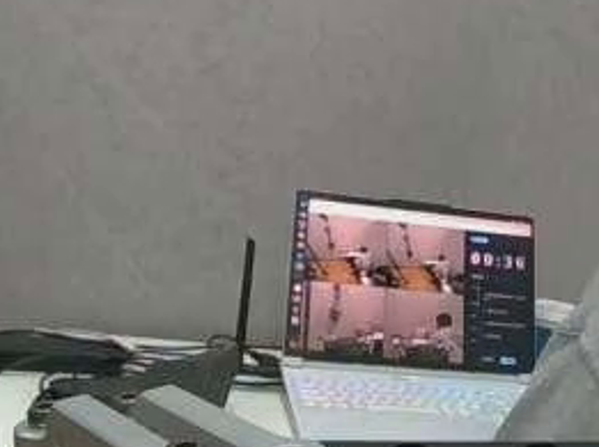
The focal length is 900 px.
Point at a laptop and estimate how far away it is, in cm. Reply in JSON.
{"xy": [411, 335], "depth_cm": 118.1}
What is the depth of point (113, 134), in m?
1.307
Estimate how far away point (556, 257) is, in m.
1.460
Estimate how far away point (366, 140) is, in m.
1.386
